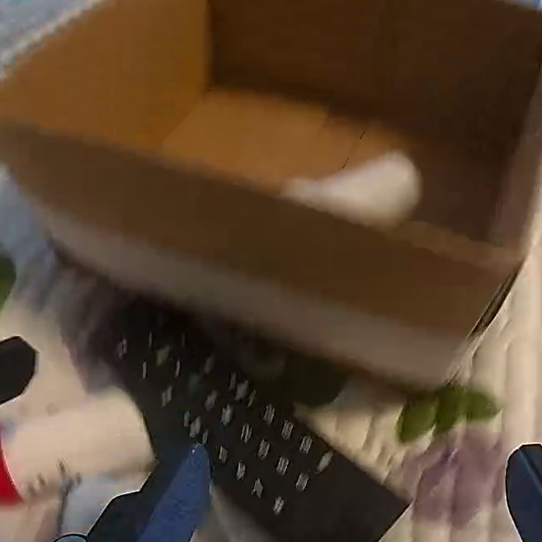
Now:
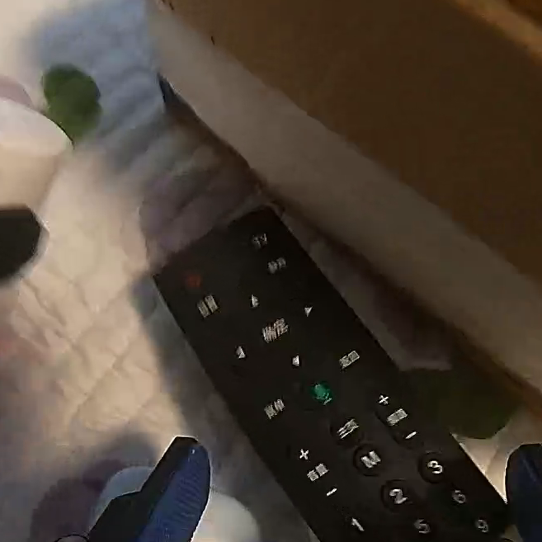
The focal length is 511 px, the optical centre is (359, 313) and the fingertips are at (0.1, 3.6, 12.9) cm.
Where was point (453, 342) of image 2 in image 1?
[285, 349]
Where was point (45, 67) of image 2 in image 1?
out of view
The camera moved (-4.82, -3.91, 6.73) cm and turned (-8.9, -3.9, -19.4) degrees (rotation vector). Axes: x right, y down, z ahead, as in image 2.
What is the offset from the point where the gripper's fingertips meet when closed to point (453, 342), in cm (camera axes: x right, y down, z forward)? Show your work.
In image 1: (285, 349)
Lens distortion: small
Without the rotation = (285, 349) rotated by (8.9, 3.9, 19.4) degrees = (325, 250)
Shift in x = 325 - 453 = -128 px
Pixels from centre = 325 - 359 = -34 px
Depth = (focal length * move right - pixels from centre * move ahead) / shift = (511 * (-4.82) - (-34) * 6.73) / (-128) = (-2463.02 - (-228.82)) / (-128) = -2234.2 / (-128) = 17.5 cm
Right of the camera = (x - centre x) * depth / focal length = (453 - 359) * 17.5 / 511 = 3.2 cm
Down from the camera = (y - centre y) * depth / focal length = (342 - 313) * 17.5 / 511 = 1.0 cm
Offset = (right, down, depth) - fingertips = (3.2, 1.0, 17.5) - (0.1, 3.6, 12.9) = (3.1, -2.6, 4.6) cm
Between the fingers? no
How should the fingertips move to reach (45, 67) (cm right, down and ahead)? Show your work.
In image 1: out of view, so can't triangulate
Depth by eye ≈ 15.1 cm
Right of the camera ≈ -12.0 cm
Down from the camera ≈ -9.4 cm
Offset = (right, down, depth) - fingertips = (-12.0, -9.4, 15.1) - (0.1, 3.6, 12.9) = (-12.1, -13.0, 2.2) cm
Between the fingers? no
